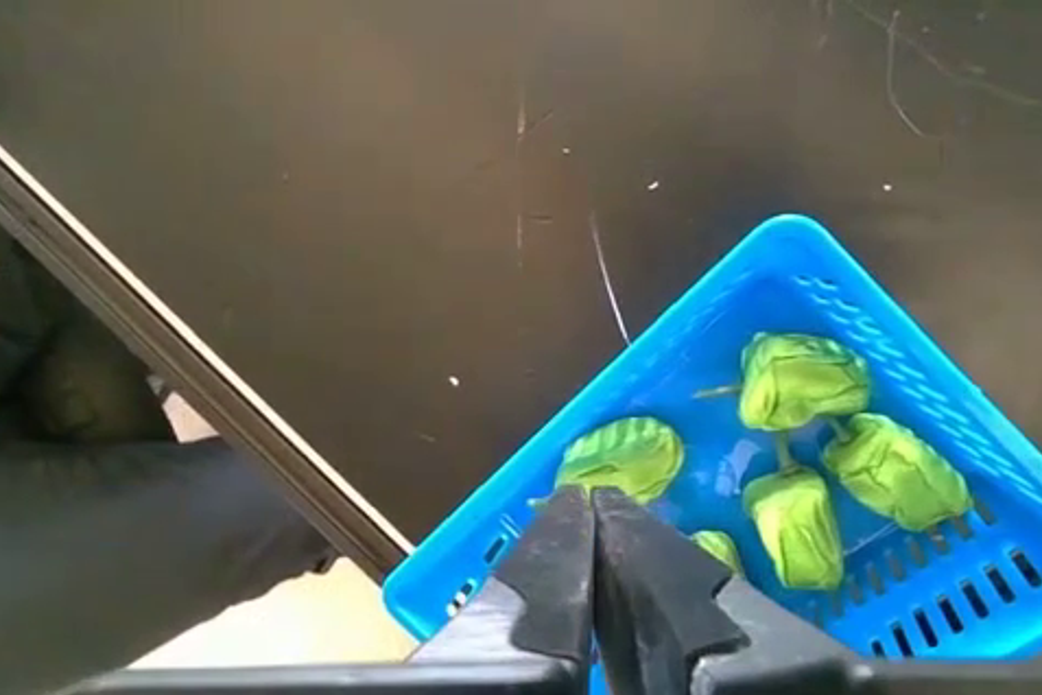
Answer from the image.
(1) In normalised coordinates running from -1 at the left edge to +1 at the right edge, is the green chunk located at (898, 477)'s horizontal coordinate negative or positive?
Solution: Positive.
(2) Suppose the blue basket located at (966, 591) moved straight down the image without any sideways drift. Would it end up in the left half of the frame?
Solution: No.
